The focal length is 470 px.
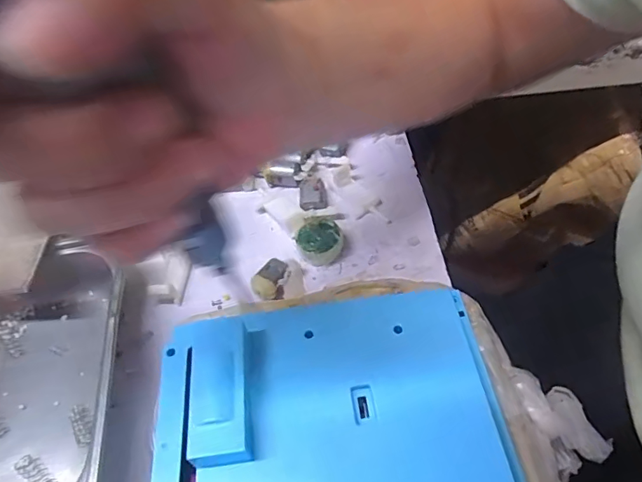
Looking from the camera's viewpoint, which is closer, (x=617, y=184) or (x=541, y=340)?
(x=541, y=340)

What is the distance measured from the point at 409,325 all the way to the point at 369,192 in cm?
15.4

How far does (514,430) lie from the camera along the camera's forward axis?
0.735ft

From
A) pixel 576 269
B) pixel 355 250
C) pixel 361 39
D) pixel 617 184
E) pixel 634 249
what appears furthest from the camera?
pixel 617 184

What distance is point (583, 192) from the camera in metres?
0.609

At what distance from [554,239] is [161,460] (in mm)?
651

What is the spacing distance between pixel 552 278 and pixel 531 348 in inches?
2.60

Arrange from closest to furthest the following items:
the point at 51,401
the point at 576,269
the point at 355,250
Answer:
the point at 51,401 → the point at 355,250 → the point at 576,269

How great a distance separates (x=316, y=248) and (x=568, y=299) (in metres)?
0.207

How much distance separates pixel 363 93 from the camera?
0.211 meters

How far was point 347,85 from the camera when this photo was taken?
20.3 cm

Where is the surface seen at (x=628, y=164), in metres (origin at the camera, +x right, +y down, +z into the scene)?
(0.375, -0.094, 0.572)

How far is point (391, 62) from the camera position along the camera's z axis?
0.721ft

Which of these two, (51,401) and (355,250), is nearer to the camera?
(51,401)

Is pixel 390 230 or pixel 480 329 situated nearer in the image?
pixel 480 329

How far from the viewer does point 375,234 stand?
0.345 meters

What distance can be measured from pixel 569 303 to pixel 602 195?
0.299 metres

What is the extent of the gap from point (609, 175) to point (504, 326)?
0.333 meters

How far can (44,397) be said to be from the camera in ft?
0.904

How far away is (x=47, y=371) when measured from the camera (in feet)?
0.922

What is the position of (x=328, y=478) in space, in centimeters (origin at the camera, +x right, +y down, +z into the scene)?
(0.3, 9.9, 19.5)

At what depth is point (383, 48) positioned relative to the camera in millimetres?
214

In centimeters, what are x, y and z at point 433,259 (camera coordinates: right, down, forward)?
(7.9, 1.3, 32.8)
